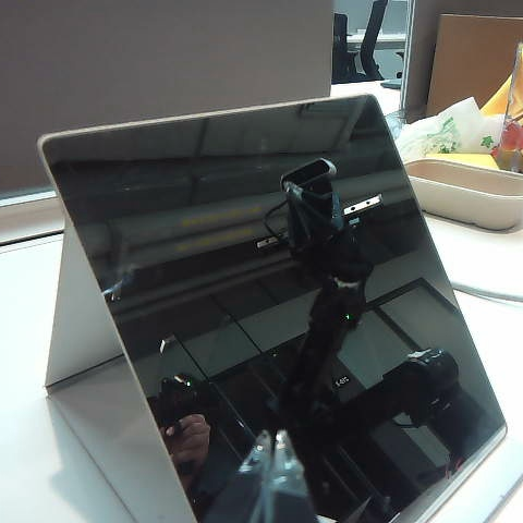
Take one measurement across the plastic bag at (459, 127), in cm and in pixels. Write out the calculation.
Real size: about 16.2 cm
Edges: (400, 134), (502, 122)
Apparent size = sqrt((502 - 400)^2 + (134 - 122)^2) = 103 px
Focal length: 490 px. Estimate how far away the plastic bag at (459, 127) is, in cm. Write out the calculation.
Depth = focal length * real size / apparent size = 490 * 16.2 / 103 = 77.1 cm
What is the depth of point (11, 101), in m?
0.589
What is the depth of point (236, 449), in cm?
22.6
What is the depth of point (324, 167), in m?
0.291
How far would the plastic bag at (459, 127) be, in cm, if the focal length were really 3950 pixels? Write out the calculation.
Depth = focal length * real size / apparent size = 3950 * 16.2 / 103 = 621.3 cm
